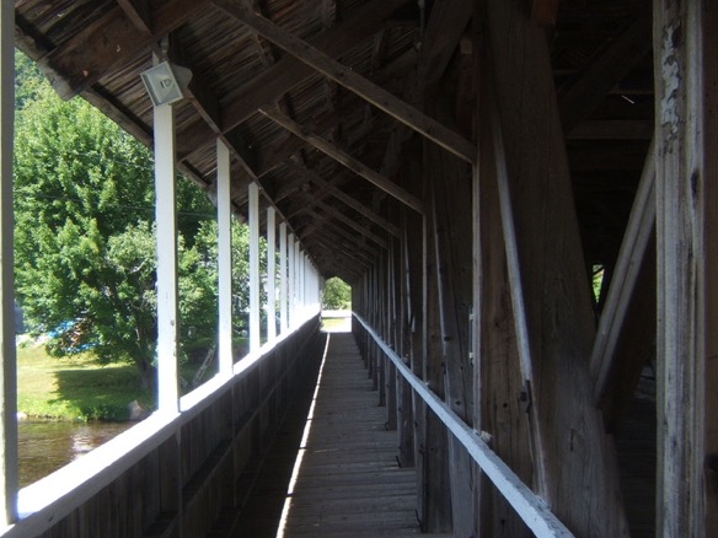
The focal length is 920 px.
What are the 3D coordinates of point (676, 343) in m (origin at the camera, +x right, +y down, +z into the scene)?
(0.54, 0.13, 1.60)

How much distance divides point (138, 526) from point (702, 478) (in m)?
2.79

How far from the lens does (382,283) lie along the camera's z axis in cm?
1400

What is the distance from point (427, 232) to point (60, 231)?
71.5 feet

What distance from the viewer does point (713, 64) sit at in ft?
4.97

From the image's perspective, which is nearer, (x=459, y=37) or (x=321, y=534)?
(x=459, y=37)

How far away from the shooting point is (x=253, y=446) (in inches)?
317

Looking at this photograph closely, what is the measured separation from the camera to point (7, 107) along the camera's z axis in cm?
231

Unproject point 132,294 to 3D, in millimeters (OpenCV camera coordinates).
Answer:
(-6435, 713, 25794)

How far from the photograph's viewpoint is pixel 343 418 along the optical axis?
11.4m

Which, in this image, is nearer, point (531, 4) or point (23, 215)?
point (531, 4)

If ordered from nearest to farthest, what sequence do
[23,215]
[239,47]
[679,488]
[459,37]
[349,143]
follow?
1. [679,488]
2. [459,37]
3. [239,47]
4. [349,143]
5. [23,215]

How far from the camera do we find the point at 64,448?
880 inches

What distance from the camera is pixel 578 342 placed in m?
2.65

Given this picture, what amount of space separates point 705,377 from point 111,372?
3004cm

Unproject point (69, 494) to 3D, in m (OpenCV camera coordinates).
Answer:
(-0.85, 0.66, 2.64)

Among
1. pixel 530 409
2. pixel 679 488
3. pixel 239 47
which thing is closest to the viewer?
pixel 679 488

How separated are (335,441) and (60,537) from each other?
7.01 metres

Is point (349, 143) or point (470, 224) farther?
point (349, 143)

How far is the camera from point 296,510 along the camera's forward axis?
6569 millimetres

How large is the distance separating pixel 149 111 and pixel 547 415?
345 cm

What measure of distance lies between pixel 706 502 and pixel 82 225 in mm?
26022

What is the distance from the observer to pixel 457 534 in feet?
13.7
